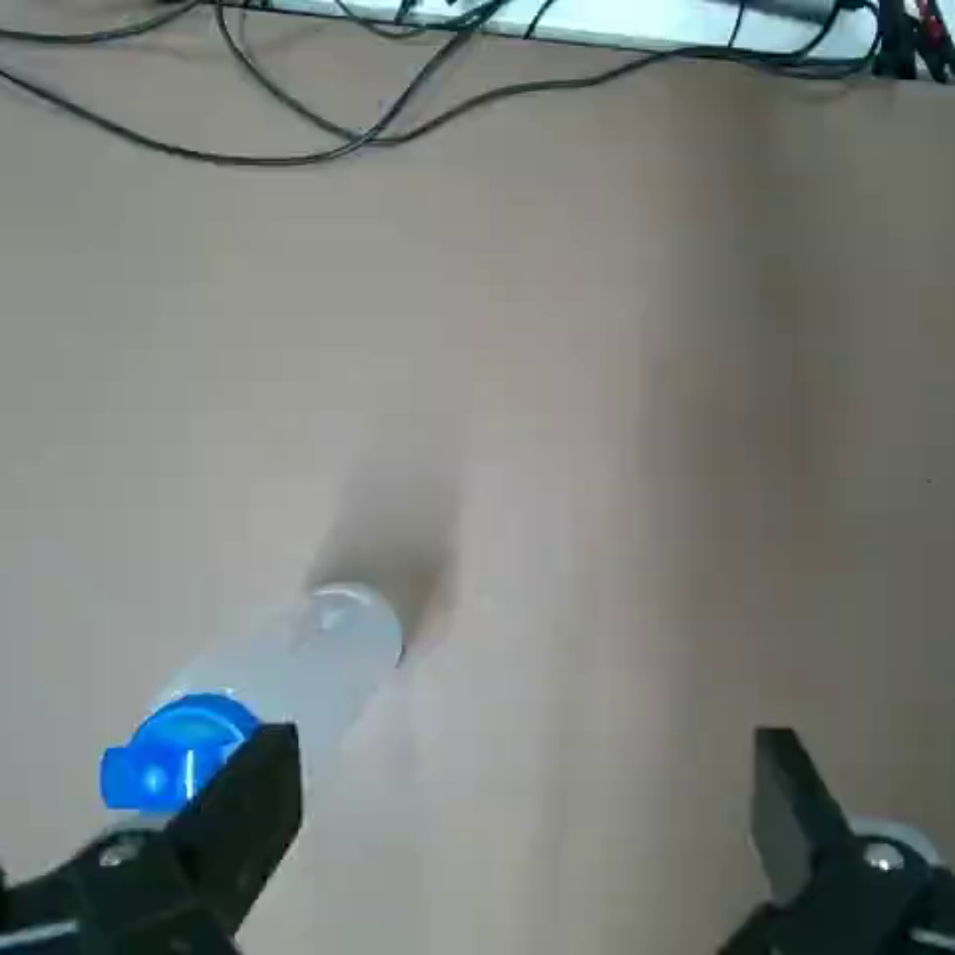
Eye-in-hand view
For the TCP to reach the blue cap at x=152, y=774, what translation is needed in the TCP frame? -> Left: 7.1 inches, down: 3.9 inches, forward: 6.6 inches.
